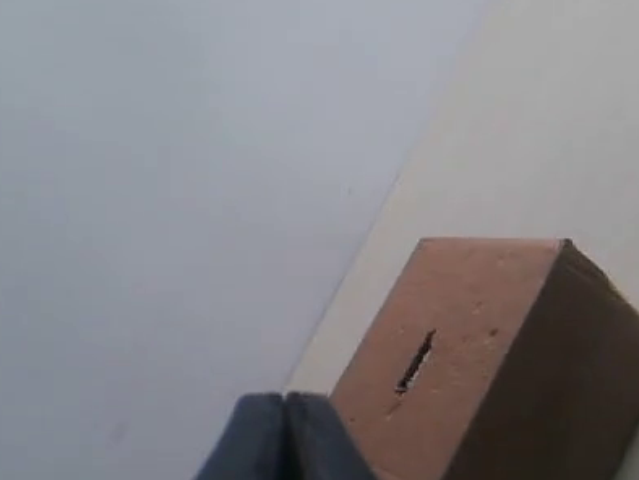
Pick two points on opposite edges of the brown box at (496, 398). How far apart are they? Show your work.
True span ≈ 16.3 cm
Edges: (370, 327), (616, 467)
Span in the image = √((616 - 370)² + (467 - 327)²) = 283 px
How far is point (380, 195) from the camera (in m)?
0.87
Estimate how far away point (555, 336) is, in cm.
42.4
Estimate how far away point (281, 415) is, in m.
0.11
